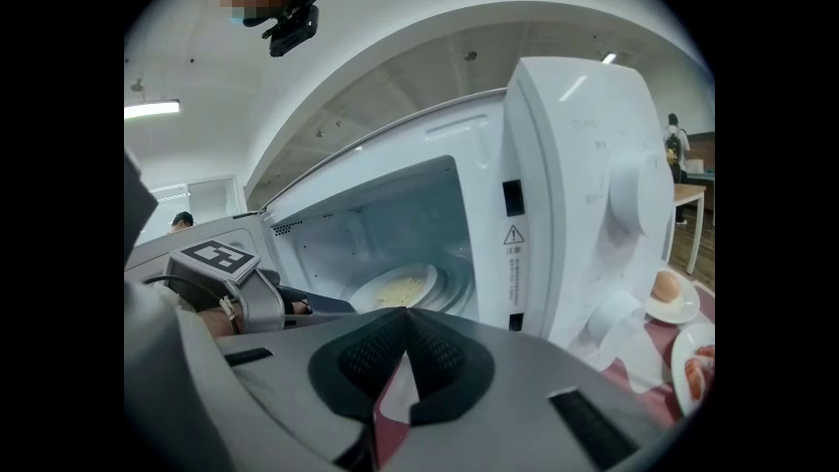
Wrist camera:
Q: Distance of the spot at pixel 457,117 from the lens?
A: roughly 8.2 centimeters
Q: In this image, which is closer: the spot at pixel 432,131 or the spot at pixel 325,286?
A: the spot at pixel 432,131
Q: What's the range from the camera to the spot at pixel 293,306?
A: roughly 10.9 centimeters
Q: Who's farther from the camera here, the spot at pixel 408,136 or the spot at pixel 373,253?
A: the spot at pixel 373,253
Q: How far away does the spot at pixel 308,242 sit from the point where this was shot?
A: roughly 25.6 centimeters
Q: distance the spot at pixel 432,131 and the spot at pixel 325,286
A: roughly 33.1 centimeters
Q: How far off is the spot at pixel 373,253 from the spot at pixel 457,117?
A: roughly 40.7 centimeters
